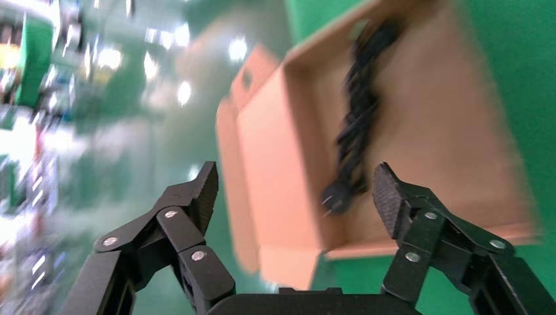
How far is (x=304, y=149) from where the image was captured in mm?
359

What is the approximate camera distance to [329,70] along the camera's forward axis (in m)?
0.363

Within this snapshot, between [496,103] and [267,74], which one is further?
[267,74]

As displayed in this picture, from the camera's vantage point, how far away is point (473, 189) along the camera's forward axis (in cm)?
25.8

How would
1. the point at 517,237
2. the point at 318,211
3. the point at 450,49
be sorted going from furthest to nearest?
the point at 318,211
the point at 450,49
the point at 517,237

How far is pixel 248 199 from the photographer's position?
1.489 ft

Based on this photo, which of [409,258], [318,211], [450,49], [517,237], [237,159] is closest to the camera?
[409,258]

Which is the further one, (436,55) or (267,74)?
(267,74)

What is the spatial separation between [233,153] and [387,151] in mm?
260

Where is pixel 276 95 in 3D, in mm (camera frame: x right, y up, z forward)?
(-3, 90, 390)

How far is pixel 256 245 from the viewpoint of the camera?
0.438 metres

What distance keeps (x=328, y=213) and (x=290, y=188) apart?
0.066 metres

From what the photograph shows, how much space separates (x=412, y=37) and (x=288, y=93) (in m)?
0.154

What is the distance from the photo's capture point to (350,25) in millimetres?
307

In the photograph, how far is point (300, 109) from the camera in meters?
0.371

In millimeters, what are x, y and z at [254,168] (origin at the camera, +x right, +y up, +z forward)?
(-37, -11, 443)

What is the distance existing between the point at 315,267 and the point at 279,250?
2.48 inches

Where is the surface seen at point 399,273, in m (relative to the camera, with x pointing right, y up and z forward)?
(0.035, -0.033, 0.083)

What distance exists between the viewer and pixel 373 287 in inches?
12.52

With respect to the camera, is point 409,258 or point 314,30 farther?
point 314,30

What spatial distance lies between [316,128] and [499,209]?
20.7cm

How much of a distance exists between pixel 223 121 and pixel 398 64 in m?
0.303

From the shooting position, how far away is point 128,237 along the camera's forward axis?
10.0 cm
